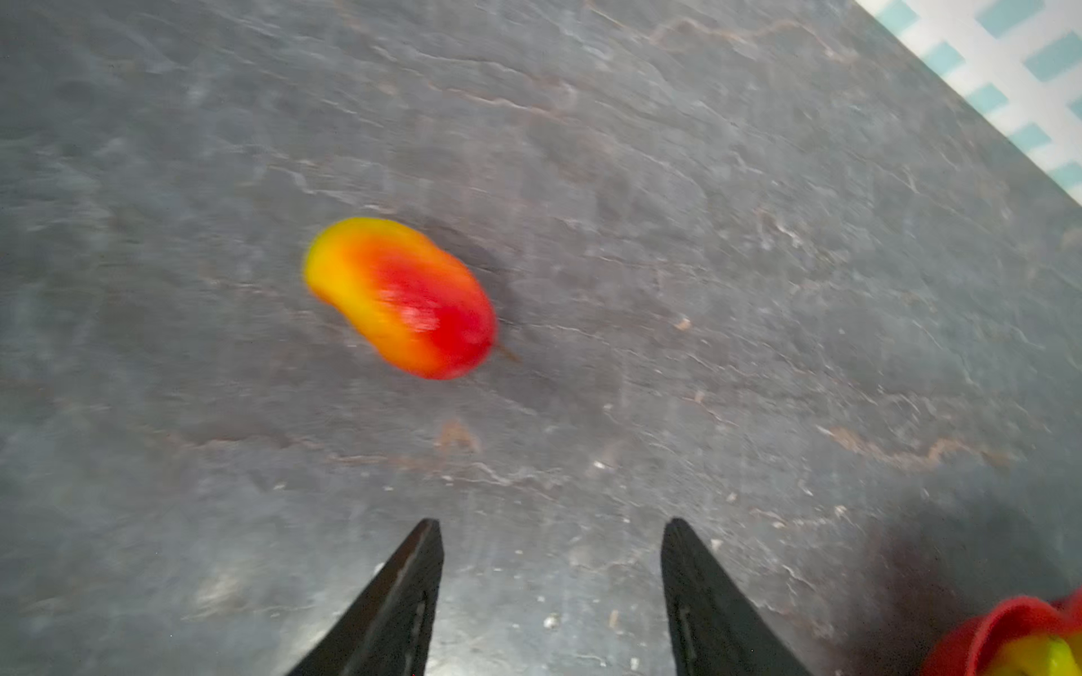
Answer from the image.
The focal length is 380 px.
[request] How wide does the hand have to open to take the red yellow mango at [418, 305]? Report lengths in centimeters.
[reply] 4.4 cm.
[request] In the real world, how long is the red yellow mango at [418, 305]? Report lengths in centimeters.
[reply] 7.6 cm.
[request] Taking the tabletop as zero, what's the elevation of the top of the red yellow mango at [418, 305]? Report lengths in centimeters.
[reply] 4.6 cm.
